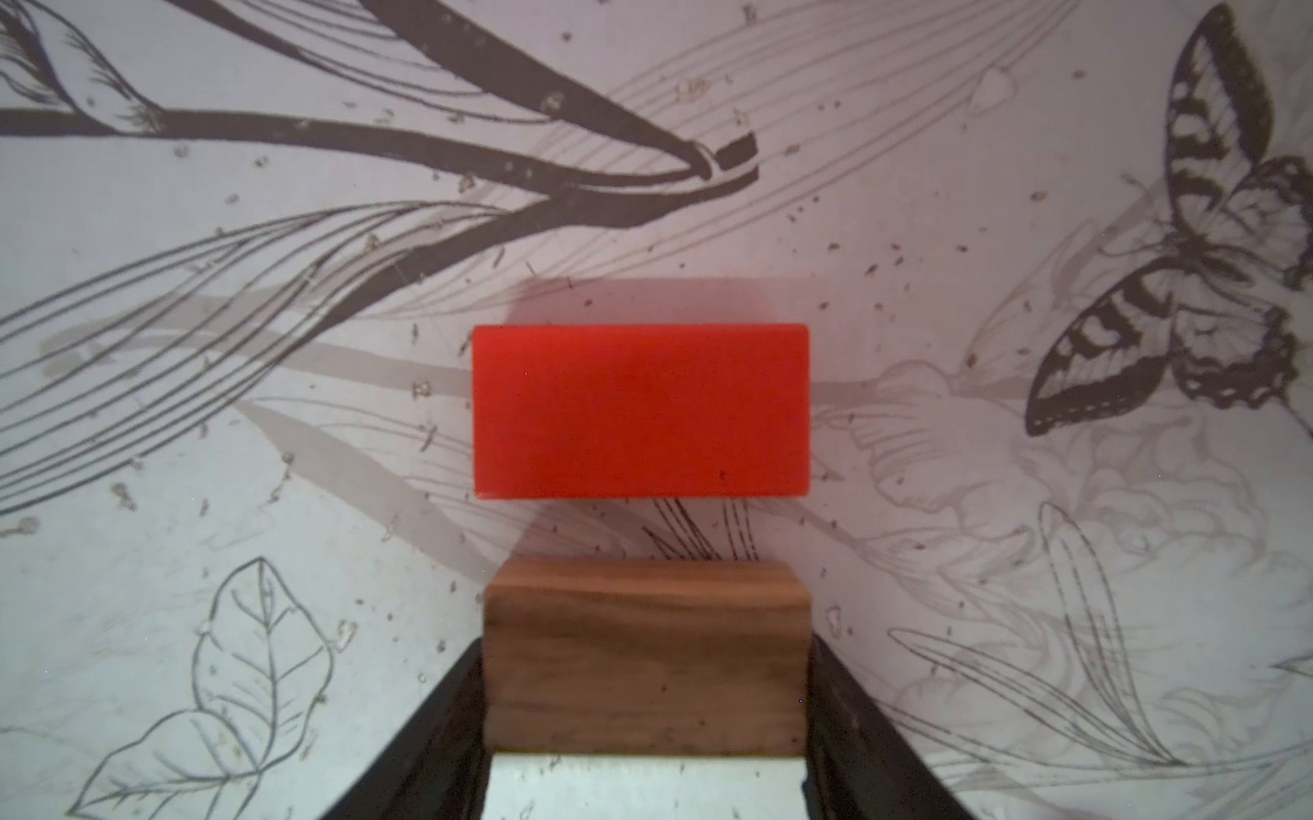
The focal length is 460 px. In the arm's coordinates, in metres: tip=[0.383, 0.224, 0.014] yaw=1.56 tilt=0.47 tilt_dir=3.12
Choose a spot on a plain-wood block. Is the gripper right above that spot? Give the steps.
Plain-wood block: at (644, 623)
Where the gripper would land: (648, 665)
Error right in the picture ~ -0.001 m
Error up in the picture ~ 0.014 m
Picture right, in the arm's axes = (cos(yaw), sin(yaw)) = (cos(1.56), sin(1.56)) = (0.011, 1.000)
Picture up, in the arm's axes = (-sin(yaw), cos(yaw)) = (-1.000, 0.011)
Move = error right * picture right + error up * picture up = -0.001 * (0.011, 1.000) + 0.014 * (-1.000, 0.011) = (-0.014, -0.001) m
New position = tip + move = (0.383, 0.224) + (-0.014, -0.001) = (0.369, 0.223) m
Distance to move = sqrt((-0.014)**2 + (-0.001)**2) = 0.014 m
Lined up (within 0.02 m)? 0.014 < 0.02, so yes
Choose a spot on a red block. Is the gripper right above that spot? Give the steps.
Red block: at (641, 411)
Where the gripper would land: (648, 665)
Error right in the picture ~ -0.003 m
Error up in the picture ~ 0.049 m
Picture right, in the arm's axes = (cos(yaw), sin(yaw)) = (cos(1.56), sin(1.56)) = (0.011, 1.000)
Picture up, in the arm's axes = (-sin(yaw), cos(yaw)) = (-1.000, 0.011)
Move = error right * picture right + error up * picture up = -0.003 * (0.011, 1.000) + 0.049 * (-1.000, 0.011) = (-0.049, -0.002) m
New position = tip + move = (0.383, 0.224) + (-0.049, -0.002) = (0.334, 0.222) m
Distance to move = sqrt((-0.049)**2 + (-0.002)**2) = 0.049 m
Lined up (within 0.02 m)? 0.049 >= 0.02, so no
